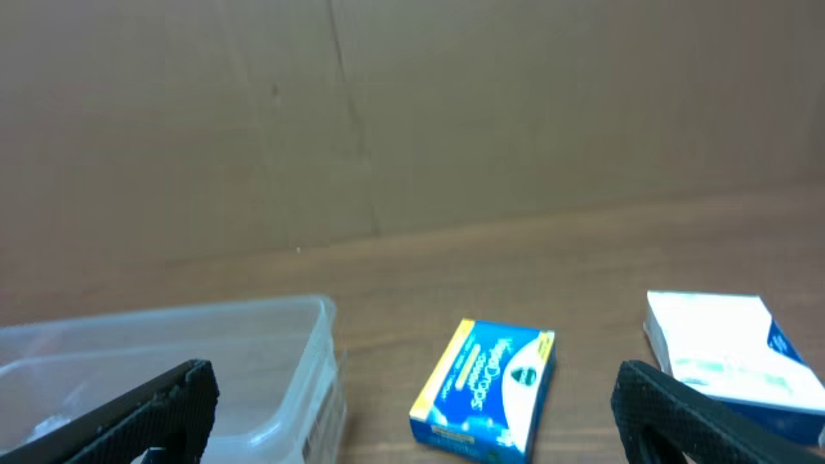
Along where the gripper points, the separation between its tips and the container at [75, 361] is 200 millimeters.
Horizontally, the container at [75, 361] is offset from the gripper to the left.
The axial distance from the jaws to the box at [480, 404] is 142 millimeters.
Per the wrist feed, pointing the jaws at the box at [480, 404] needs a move down.
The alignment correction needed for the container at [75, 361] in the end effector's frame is 285 millimeters left and 177 millimeters down.
